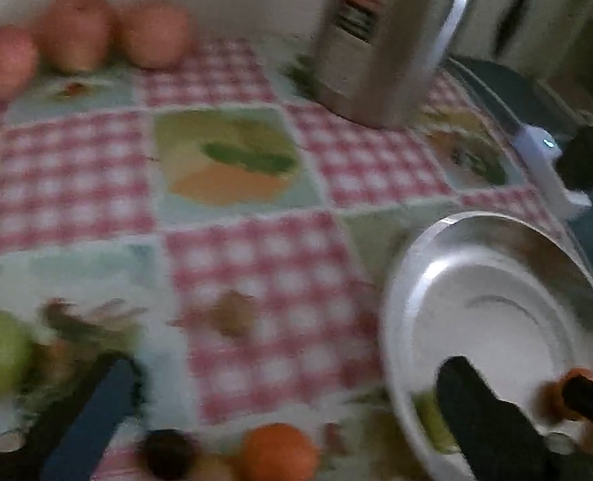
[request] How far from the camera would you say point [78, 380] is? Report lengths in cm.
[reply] 18.8
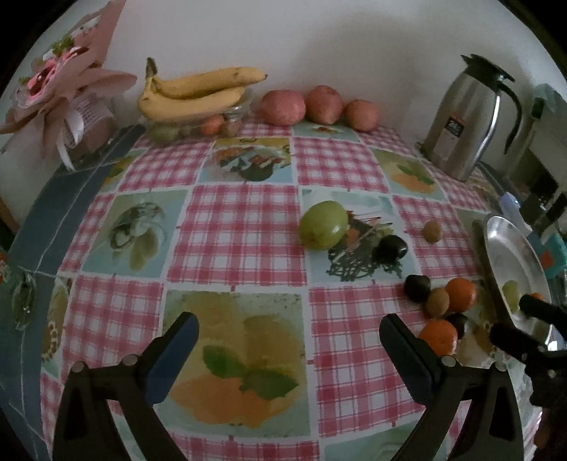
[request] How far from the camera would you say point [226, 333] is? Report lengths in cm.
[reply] 15.1
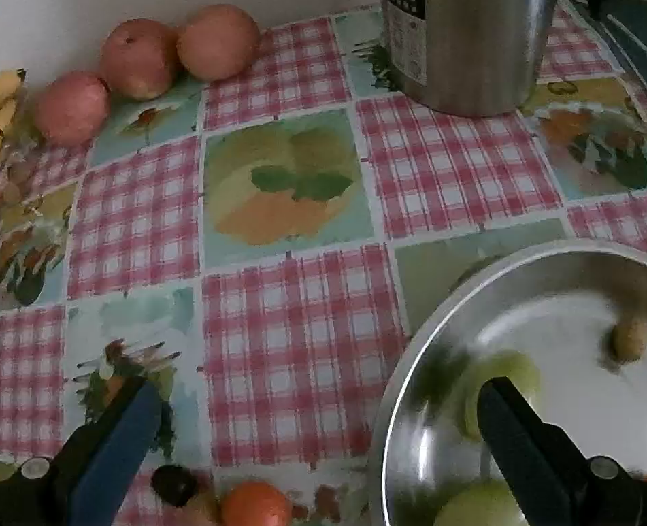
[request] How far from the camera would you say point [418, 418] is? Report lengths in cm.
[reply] 20.1
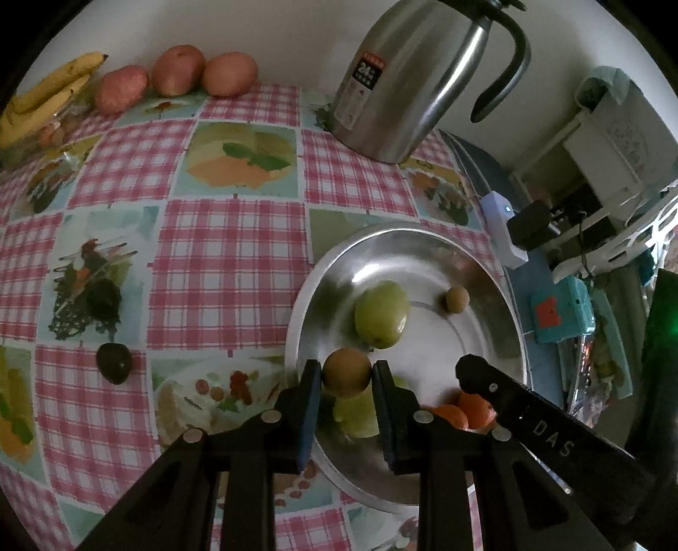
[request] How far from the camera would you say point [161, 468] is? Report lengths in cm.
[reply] 4.8
